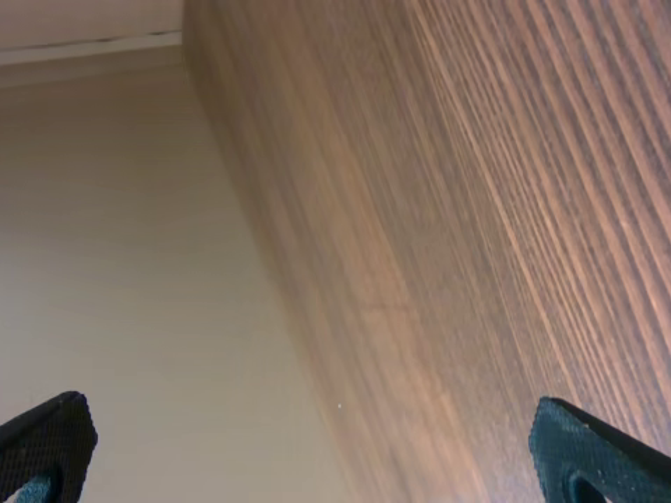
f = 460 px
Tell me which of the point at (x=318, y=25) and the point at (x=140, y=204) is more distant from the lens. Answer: The point at (x=140, y=204).
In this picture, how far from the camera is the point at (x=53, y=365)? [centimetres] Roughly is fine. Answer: 57 centimeters.
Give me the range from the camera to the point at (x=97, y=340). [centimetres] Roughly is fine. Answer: 59 centimeters.
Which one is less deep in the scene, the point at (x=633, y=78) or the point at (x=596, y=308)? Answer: The point at (x=633, y=78).
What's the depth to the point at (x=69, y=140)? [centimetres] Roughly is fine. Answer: 62 centimeters.
